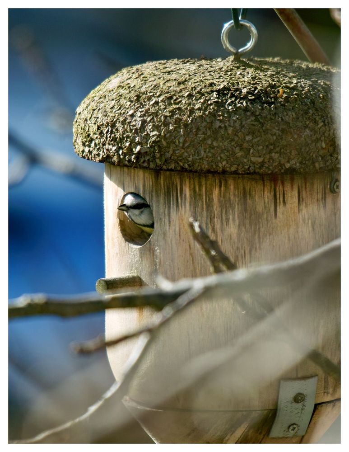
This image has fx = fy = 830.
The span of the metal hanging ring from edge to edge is 23 millimetres.
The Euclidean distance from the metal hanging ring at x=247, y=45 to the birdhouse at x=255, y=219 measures 116 millimetres.
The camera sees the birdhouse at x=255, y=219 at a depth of 537 millimetres.
